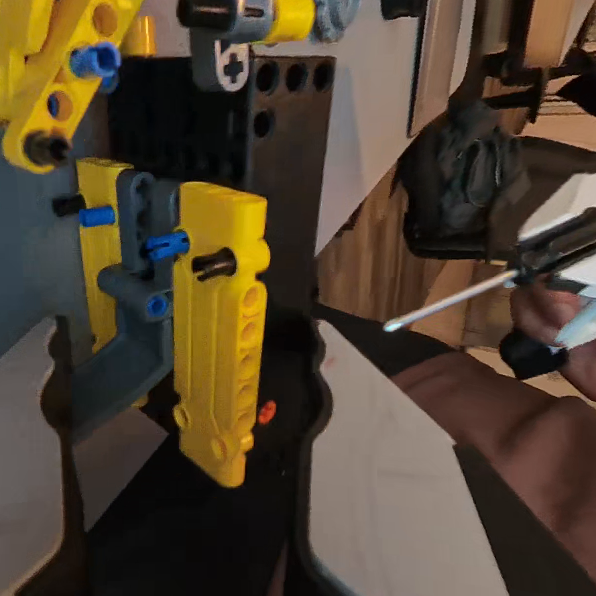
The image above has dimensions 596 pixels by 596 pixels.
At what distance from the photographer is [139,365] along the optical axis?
5.21 inches

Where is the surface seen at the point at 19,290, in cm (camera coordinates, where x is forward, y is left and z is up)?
(13.9, 7.8, 0.2)

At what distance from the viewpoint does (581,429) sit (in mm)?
331

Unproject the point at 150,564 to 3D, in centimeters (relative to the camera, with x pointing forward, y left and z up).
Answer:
(22.2, 6.7, -12.1)

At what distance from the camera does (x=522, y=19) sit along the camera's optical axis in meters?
0.697

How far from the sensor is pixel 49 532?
0.216 ft

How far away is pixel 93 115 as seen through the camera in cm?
15.2

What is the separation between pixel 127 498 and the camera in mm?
234

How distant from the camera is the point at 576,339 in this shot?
10.99 inches

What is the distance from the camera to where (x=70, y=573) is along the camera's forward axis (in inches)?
2.57

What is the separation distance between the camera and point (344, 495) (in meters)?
0.081
